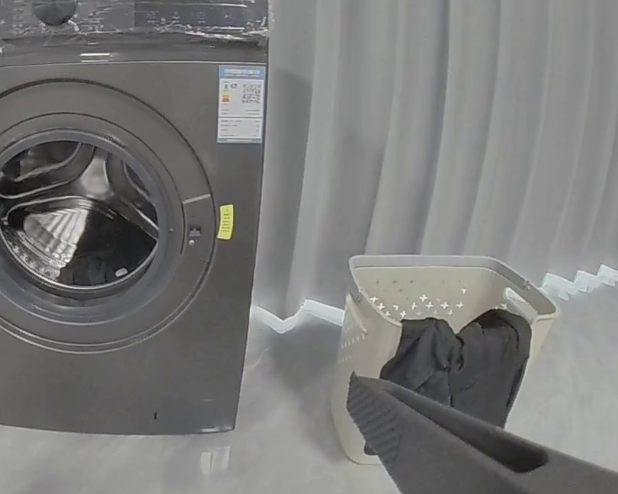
The surface at 238,373 to the washing machine at 91,199, how far? Measure in inches. Number only.
Answer: 18.9
i need the depth for the washing machine at 91,199
Measure in inches. Number only.
Answer: 30.1
The surface at 82,286 and the surface at 338,35: which is further from the camera?
Answer: surface at 338,35
